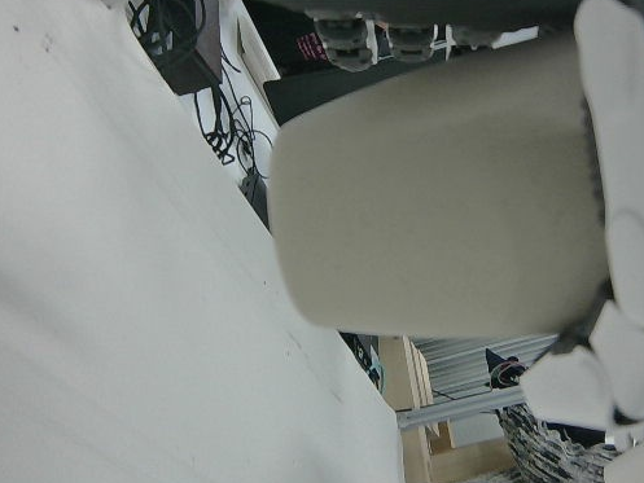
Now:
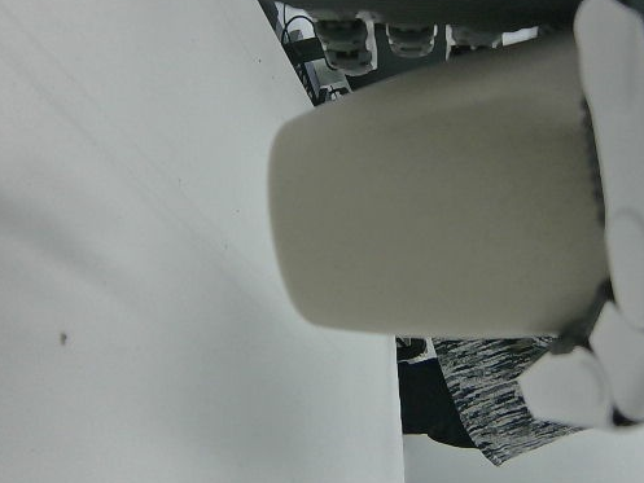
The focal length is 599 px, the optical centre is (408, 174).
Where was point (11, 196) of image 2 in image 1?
out of view
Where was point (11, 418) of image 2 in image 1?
out of view
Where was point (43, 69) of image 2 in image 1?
[72, 413]
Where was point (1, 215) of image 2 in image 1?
out of view
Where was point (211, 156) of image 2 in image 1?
[224, 415]
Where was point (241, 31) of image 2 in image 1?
[248, 262]
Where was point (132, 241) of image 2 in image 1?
out of view
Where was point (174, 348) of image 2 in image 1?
out of view
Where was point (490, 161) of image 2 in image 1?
moved
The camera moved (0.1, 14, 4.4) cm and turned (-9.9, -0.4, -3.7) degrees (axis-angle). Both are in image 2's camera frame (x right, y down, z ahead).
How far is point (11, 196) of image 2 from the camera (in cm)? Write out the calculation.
In image 1: out of view, so can't triangulate
Depth by eye ≈ 33.2 cm
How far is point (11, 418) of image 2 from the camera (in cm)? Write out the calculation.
In image 1: out of view, so can't triangulate
Depth by eye ≈ 30.5 cm
